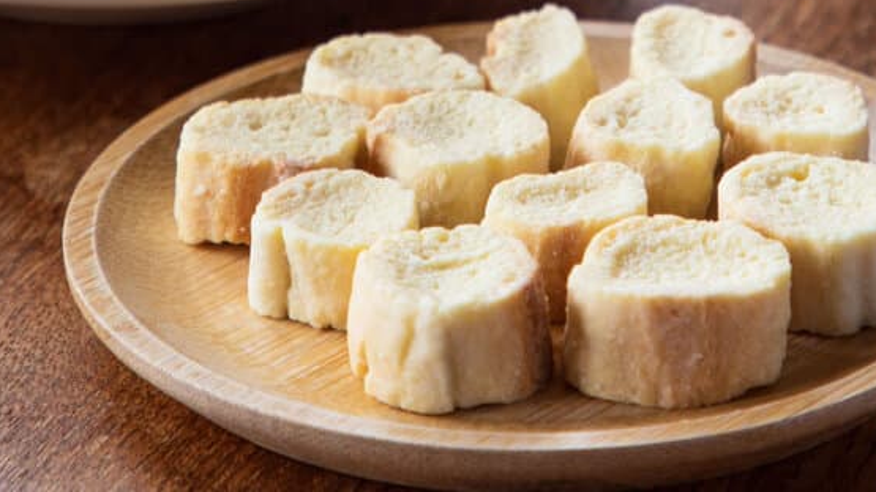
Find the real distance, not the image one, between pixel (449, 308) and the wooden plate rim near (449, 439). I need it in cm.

1.9 cm.

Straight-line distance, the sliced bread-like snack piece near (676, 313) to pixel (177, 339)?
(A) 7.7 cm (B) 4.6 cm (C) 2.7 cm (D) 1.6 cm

A

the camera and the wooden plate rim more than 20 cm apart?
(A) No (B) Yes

B

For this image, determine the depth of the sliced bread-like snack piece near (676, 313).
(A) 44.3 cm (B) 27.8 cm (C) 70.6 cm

A

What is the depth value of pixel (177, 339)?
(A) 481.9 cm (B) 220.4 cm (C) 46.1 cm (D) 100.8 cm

C

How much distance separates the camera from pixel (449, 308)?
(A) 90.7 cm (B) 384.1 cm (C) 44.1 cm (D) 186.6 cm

C

